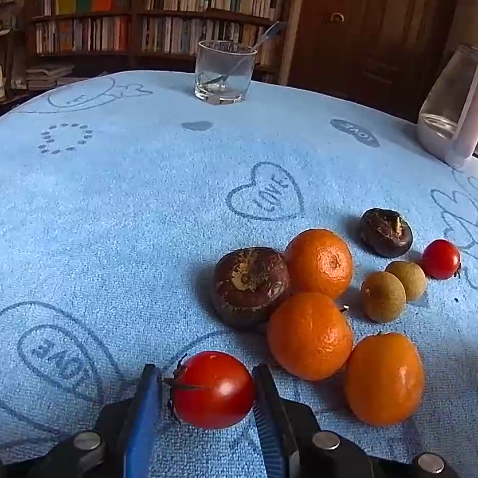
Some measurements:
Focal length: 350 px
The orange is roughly 1.4 inches across.
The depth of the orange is 5.4 inches.
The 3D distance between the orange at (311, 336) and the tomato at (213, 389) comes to 2.0 inches.
